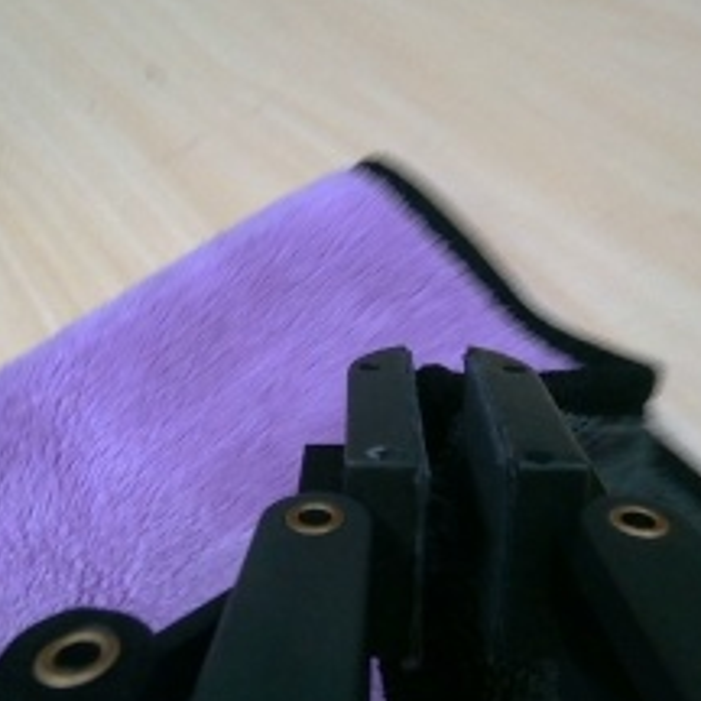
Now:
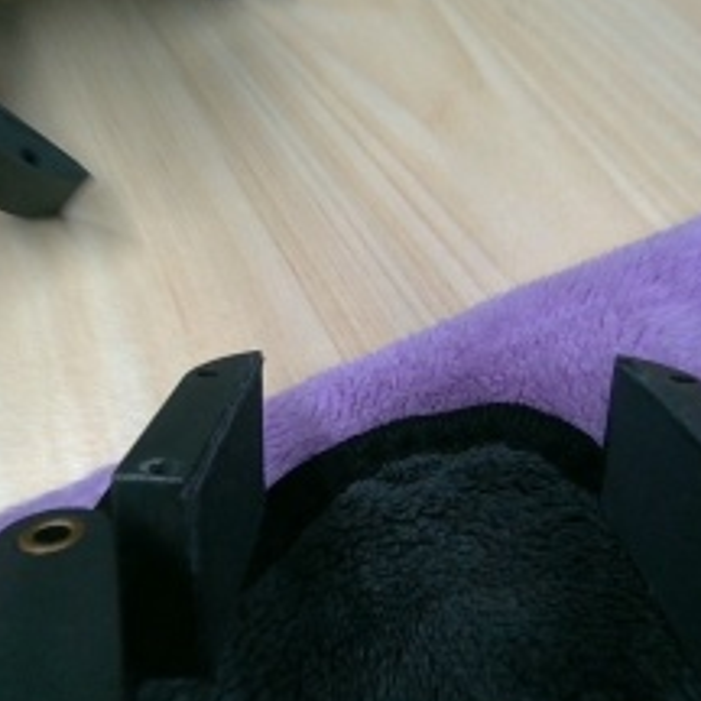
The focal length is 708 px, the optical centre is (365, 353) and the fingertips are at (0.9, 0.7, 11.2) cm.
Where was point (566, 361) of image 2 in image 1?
out of view
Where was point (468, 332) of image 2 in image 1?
out of view
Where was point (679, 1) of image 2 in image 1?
[146, 137]
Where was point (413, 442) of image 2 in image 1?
out of view
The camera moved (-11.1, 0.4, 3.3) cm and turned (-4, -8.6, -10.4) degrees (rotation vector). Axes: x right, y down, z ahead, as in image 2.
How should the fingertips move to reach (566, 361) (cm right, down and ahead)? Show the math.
In image 1: out of view, so can't triangulate
Depth ≈ 11.7 cm
Right of the camera = (x - centre x) · depth / focal length = (566 - 365) · 11.7 / 708 = 3.3 cm
Down from the camera = (y - centre y) · depth / focal length = (361 - 353) · 11.7 / 708 = 0.1 cm
Offset = (right, down, depth) - fingertips = (3.3, 0.1, 11.7) - (0.9, 0.7, 11.2) = (2.4, -0.6, 0.5) cm
Is that point where the fingertips would close? maybe
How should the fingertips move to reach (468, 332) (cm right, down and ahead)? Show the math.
In image 1: out of view, so can't triangulate
Depth ≈ 12.2 cm
Right of the camera = (x - centre x) · depth / focal length = (468 - 365) · 12.2 / 708 = 1.8 cm
Down from the camera = (y - centre y) · depth / focal length = (332 - 353) · 12.2 / 708 = -0.4 cm
Offset = (right, down, depth) - fingertips = (1.8, -0.4, 12.2) - (0.9, 0.7, 11.2) = (0.9, -1.1, 1.0) cm
Is that point where the fingertips would close? maybe
